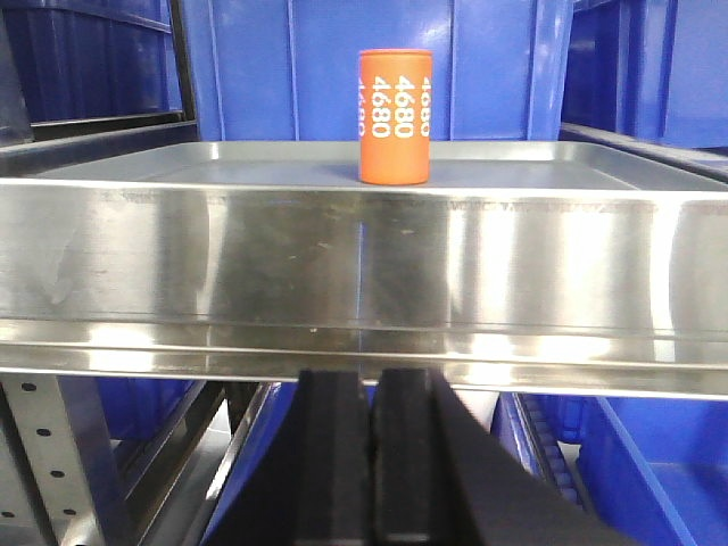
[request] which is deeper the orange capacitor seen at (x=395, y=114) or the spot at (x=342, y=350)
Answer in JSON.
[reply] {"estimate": "orange capacitor seen at (x=395, y=114)"}
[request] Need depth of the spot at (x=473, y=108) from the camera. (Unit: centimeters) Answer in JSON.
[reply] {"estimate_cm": 49.6}
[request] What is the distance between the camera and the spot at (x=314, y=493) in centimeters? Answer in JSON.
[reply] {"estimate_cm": 7.7}
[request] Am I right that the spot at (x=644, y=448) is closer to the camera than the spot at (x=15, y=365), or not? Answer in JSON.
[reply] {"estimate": false}
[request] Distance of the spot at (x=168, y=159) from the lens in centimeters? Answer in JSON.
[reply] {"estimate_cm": 44.7}
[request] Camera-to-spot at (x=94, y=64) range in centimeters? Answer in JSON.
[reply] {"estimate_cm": 79.2}
